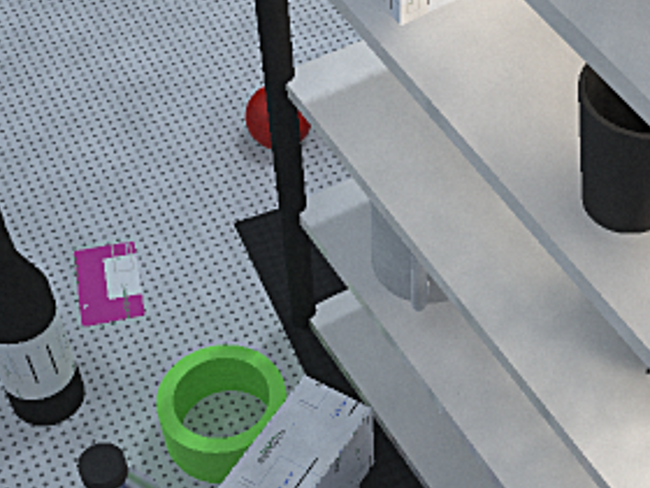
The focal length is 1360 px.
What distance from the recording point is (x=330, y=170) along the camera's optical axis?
1.29 meters

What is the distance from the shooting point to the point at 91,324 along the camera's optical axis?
46.87 inches

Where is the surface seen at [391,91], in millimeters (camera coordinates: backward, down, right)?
(-947, -105, 46)

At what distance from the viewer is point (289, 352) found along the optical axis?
1162 millimetres

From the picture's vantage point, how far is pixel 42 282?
103.4 cm

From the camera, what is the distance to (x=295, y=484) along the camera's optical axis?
0.99 m

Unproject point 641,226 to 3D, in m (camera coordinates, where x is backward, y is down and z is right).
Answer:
(-0.674, -0.009, 0.159)

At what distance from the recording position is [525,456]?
91.3cm

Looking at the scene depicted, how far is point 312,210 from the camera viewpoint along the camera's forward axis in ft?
3.49

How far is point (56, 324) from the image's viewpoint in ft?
3.48

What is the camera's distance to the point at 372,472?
3.548 feet
